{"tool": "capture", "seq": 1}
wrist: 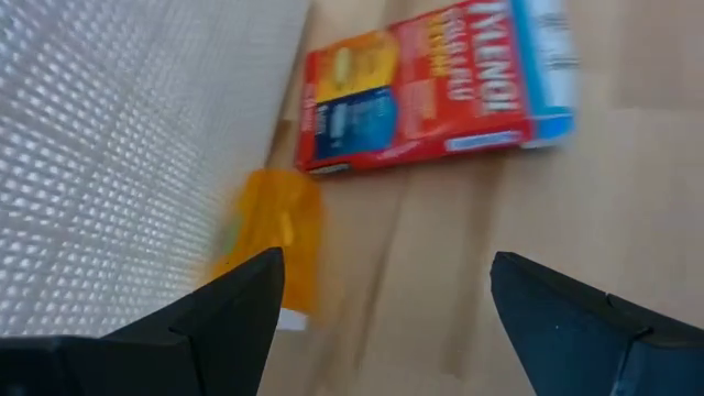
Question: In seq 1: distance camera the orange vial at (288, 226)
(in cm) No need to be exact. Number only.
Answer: 17

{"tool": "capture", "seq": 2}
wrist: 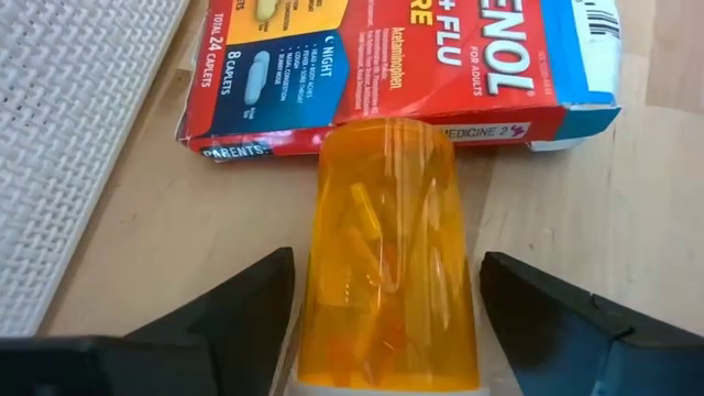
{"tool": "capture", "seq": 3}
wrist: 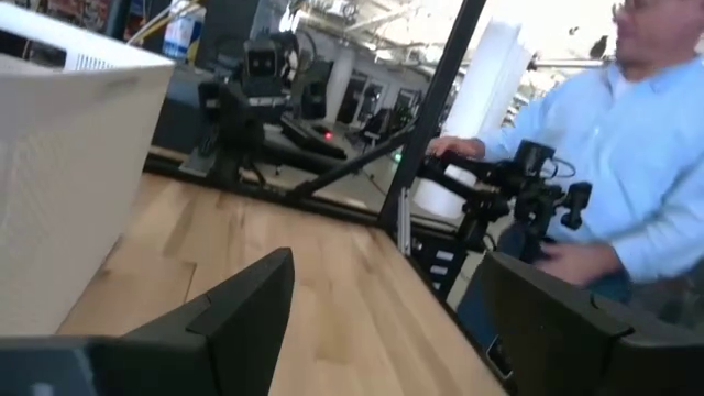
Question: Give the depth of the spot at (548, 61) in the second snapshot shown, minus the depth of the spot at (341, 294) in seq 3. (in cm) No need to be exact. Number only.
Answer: -32

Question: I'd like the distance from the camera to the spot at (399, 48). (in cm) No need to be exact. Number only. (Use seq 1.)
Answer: 19

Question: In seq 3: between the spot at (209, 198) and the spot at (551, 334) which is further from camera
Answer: spot at (209, 198)

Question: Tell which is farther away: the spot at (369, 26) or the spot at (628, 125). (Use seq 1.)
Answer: spot at (369, 26)

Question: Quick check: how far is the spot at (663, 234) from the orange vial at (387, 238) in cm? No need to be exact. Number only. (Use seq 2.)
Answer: 10

